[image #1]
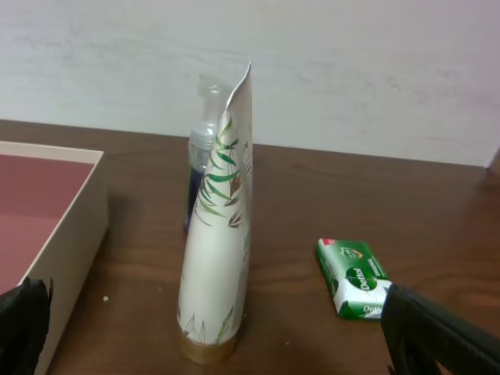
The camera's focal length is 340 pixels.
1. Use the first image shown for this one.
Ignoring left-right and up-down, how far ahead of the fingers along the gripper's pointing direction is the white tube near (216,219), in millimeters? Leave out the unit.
103
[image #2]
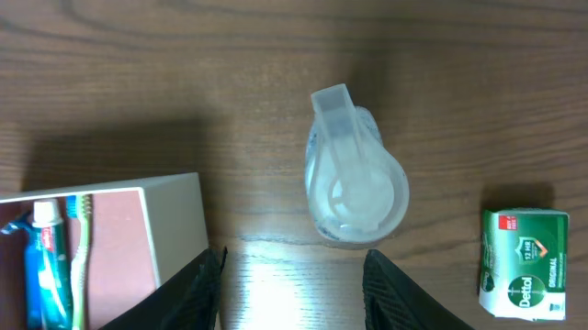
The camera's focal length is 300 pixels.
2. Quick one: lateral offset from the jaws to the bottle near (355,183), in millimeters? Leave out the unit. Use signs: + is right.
+22
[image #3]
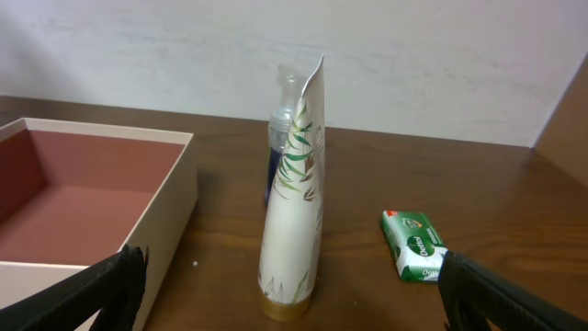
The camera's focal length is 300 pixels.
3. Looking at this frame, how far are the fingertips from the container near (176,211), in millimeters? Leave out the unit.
226
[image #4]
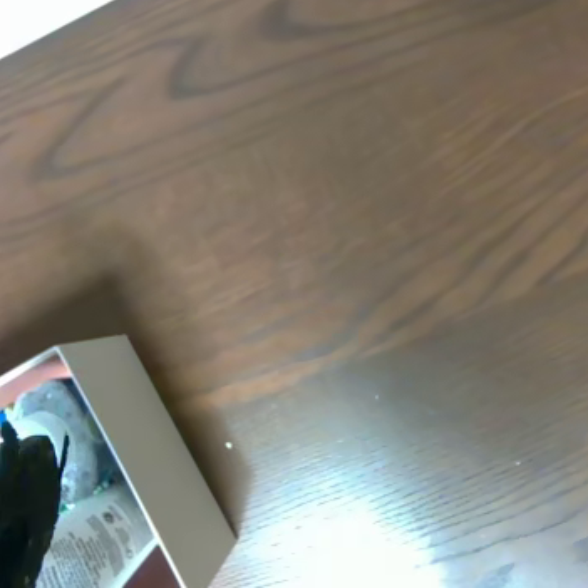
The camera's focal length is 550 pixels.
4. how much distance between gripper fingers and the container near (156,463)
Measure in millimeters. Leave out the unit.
329
